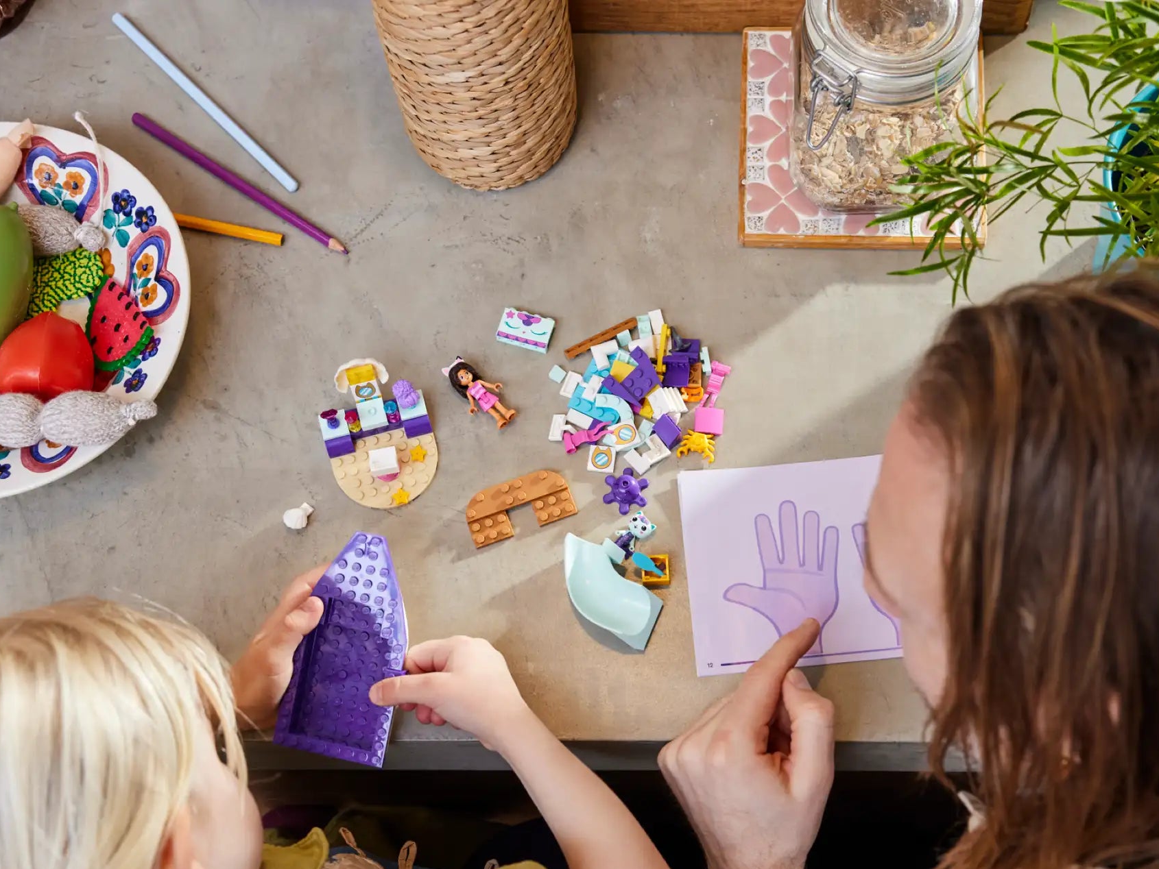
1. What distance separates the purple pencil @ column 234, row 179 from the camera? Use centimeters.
79.0 centimeters
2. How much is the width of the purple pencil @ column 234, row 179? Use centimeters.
0.8 centimeters
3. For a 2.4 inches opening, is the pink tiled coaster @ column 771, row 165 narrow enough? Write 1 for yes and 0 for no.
0
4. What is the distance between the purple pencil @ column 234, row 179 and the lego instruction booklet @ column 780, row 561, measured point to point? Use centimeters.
37.6 centimeters
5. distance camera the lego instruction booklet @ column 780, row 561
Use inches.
28.3 inches
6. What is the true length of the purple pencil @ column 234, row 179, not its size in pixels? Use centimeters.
14.4 centimeters
